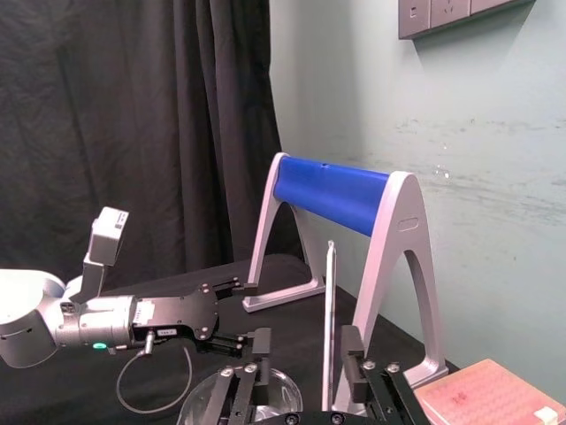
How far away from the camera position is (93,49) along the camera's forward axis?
1.089 metres

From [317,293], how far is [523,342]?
0.392 meters

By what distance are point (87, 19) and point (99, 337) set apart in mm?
1095

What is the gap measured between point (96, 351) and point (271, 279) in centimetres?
34.9

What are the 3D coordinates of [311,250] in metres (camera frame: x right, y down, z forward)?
(0.049, 0.062, 0.674)

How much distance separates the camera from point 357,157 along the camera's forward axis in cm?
100.6

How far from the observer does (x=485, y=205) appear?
0.670 metres

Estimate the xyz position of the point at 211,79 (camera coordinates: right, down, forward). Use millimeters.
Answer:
(-209, -388, 971)

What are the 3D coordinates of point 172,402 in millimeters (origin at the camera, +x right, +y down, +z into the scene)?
(-142, 229, 428)

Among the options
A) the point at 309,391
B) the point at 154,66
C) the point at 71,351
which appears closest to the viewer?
the point at 309,391

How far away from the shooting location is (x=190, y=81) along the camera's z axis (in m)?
1.021

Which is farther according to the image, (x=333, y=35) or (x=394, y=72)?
(x=333, y=35)

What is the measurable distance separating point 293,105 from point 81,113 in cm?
72.0

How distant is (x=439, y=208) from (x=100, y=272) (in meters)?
0.681

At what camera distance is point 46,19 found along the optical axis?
1.057 meters

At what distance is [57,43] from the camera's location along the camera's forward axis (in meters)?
1.075

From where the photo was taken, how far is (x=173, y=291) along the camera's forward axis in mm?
717

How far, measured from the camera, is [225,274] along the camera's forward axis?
78.2 centimetres

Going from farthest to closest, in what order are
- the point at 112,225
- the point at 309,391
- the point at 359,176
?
the point at 309,391
the point at 359,176
the point at 112,225

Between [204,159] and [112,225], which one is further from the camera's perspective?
[204,159]

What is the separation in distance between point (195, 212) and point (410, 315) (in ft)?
2.290

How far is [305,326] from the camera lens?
574 mm

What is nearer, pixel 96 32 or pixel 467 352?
pixel 467 352
